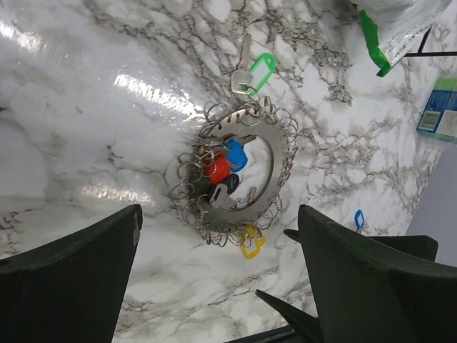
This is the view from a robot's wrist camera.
(1) What's the approach-axis offset to the yellow tag at (259,241) from the fingertips in centimetres? Answer in JSON.
Solution: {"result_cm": 8.4}
(2) How far off are the gripper fingertips from the green tag at (262,69) in centimetres? Answer in JSON.
Solution: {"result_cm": 18.2}
(3) how far is the yellow tag at (259,241) off the gripper centerline, left or right in centimetres? Answer in JSON. Positive means right.
Solution: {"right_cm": 4.4}
(4) Tell me the sideways distance I'd have to cover to line up with the red tag at (218,171). Answer in centimetres. Answer in JSON. Use signs: + is right.
Solution: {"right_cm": -0.5}
(5) How far is it, along the gripper's heading, from the fingertips to the red tag at (218,171) in centimetres? Answer in JSON.
Solution: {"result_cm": 8.7}
